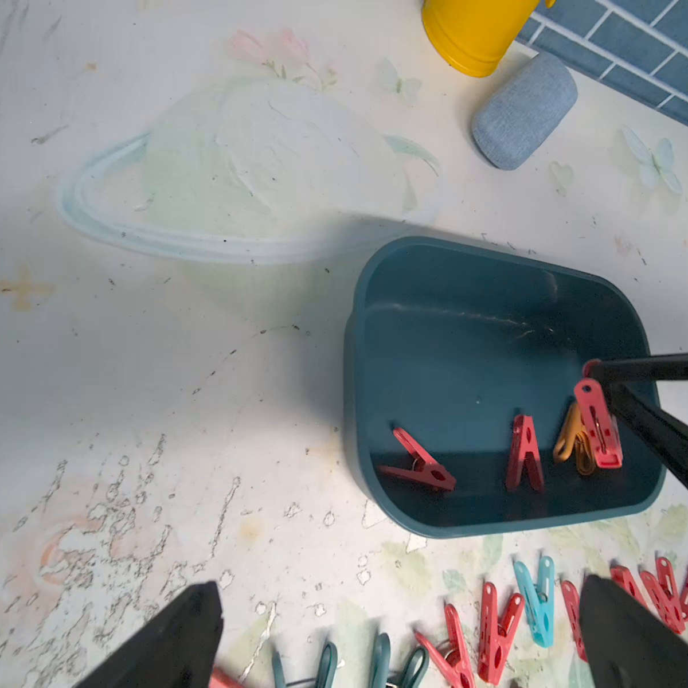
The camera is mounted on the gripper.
From the wrist camera's view, which side of the red clothespin near x=497, y=632 faces toward the gripper: left or right?
Answer:
Left.
If a spotlight crossed the photo starting at the left edge, would it light the red clothespin near x=497, y=632 before or after lighting the centre?
Answer:
After.
